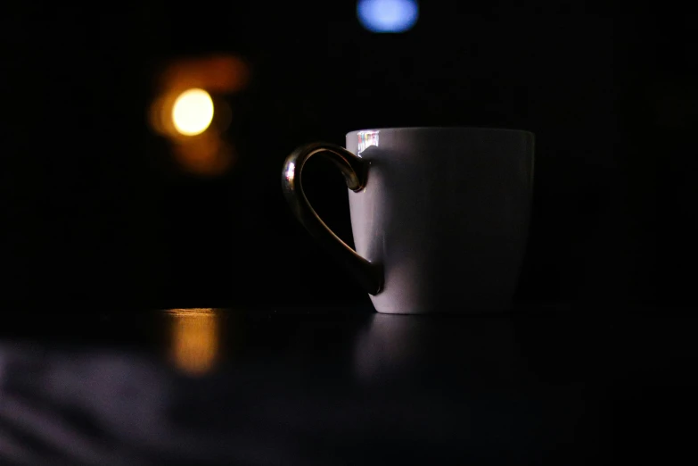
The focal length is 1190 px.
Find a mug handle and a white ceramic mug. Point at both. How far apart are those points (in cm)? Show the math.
Mug handle: at (316, 223), depth ≈ 54.7 cm
White ceramic mug: at (428, 213), depth ≈ 54.2 cm
Difference across the image ≈ 5.1 cm
Depth difference = 54.7 − 54.2 = 0.5 cm
Distance = √(difference across the image² + depth difference²) = √(5.1² + 0.5²) = 5.1 cm
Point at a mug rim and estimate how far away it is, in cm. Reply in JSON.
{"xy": [440, 129], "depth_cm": 54.0}
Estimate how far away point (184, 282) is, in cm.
68.6
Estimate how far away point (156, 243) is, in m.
0.68
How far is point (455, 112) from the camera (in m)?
0.69
